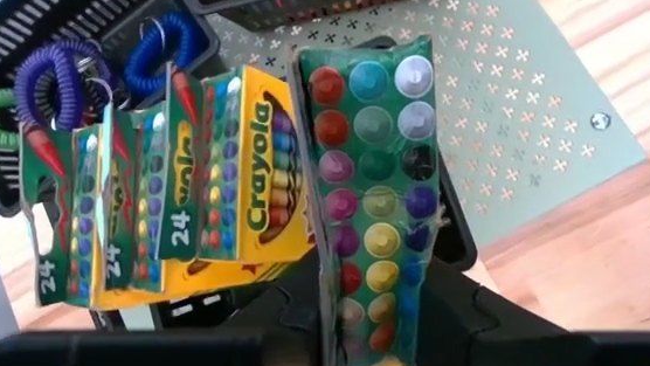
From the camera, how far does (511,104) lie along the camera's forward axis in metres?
0.213

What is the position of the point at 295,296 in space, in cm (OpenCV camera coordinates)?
(-0.6, 2.1, 7.0)

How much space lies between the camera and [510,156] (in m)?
0.210

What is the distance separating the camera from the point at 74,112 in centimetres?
21.8

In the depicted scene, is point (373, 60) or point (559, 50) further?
point (559, 50)

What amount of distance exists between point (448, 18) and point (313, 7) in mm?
80

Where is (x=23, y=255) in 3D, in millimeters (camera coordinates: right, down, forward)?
(-348, 84, 439)

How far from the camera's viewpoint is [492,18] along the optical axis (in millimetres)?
220

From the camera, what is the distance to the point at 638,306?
1.043ft

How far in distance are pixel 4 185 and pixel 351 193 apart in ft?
0.779

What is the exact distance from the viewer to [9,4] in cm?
22.5

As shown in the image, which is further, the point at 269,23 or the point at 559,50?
the point at 269,23

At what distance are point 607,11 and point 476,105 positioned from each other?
251mm

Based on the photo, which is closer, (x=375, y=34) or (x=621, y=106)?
(x=375, y=34)

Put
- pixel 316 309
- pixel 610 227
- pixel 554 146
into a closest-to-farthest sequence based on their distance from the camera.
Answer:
pixel 316 309 < pixel 554 146 < pixel 610 227

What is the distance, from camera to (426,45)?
0.072m

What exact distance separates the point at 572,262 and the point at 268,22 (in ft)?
1.061

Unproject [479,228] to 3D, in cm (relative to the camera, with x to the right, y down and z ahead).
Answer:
(8.7, 2.6, 20.9)

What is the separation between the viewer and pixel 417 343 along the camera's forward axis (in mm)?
81

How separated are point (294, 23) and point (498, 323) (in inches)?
8.89

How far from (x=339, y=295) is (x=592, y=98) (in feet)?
0.672

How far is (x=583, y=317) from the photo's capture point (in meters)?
0.325

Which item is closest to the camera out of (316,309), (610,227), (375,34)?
(316,309)
